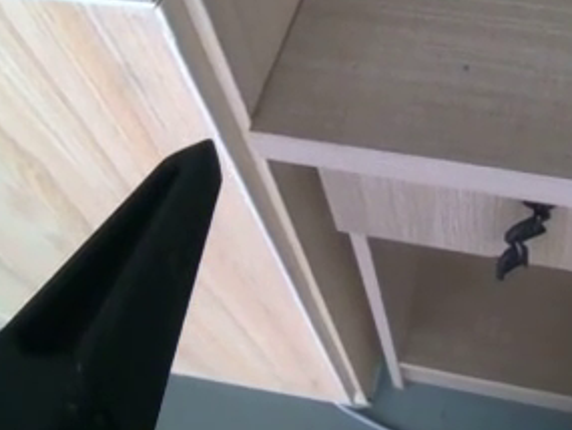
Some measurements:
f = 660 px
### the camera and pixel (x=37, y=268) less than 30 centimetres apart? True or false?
False

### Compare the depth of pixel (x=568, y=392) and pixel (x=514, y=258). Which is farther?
Pixel (x=568, y=392)

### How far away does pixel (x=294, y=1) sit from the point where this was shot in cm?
About 42.2 centimetres

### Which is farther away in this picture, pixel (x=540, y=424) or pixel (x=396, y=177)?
Pixel (x=540, y=424)

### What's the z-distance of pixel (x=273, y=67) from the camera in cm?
About 41.1 centimetres

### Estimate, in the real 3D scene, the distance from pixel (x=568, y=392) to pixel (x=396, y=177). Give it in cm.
About 61.1 centimetres

